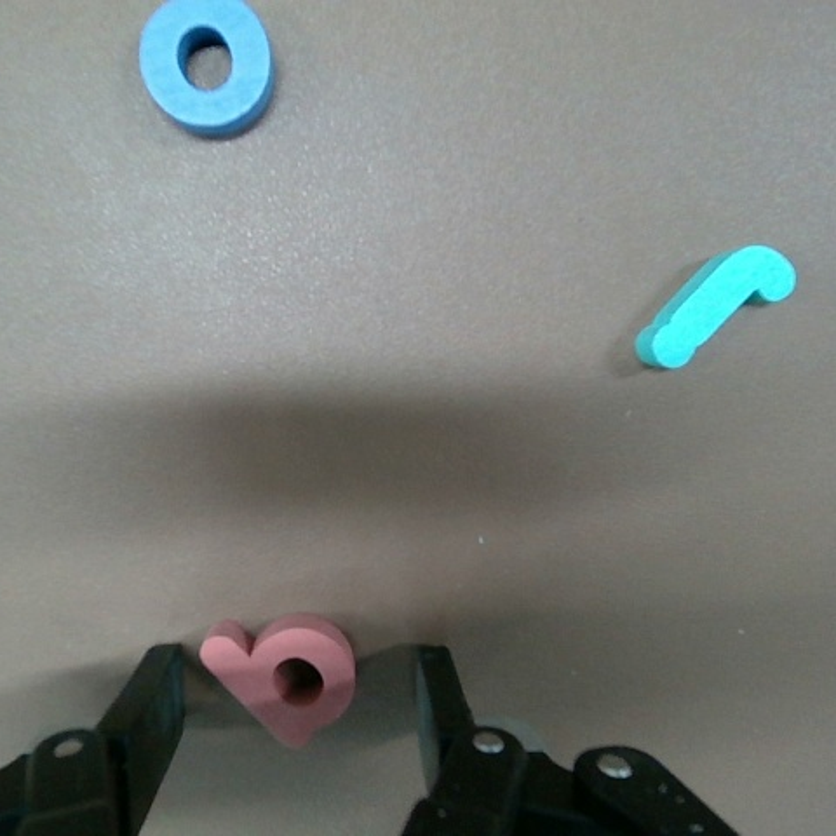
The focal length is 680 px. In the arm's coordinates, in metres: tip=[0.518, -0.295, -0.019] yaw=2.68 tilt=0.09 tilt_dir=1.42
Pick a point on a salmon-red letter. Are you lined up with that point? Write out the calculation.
Salmon-red letter: pixel (283, 673)
Where the gripper would land: (297, 680)
Error right in the picture ≈ -0.002 m
Error up in the picture ≈ 0.009 m
Picture right, in the arm's axes = (cos(yaw), sin(yaw)) = (cos(2.68), sin(2.68)) = (-0.895, 0.445)
Picture up, in the arm's axes = (-sin(yaw), cos(yaw)) = (-0.445, -0.895)
Move = error right × picture right + error up × picture up = -0.002 × (-0.895, 0.445) + 0.009 × (-0.445, -0.895) = (-0.002, -0.009) m
Target = tip + move = (0.518, -0.295) + (-0.002, -0.009) = (0.516, -0.304) m
Distance to move = √((-0.002)² + (-0.009)²) = 0.009 m
Lined up (within 0.02 m)? 0.009 < 0.02, so yes
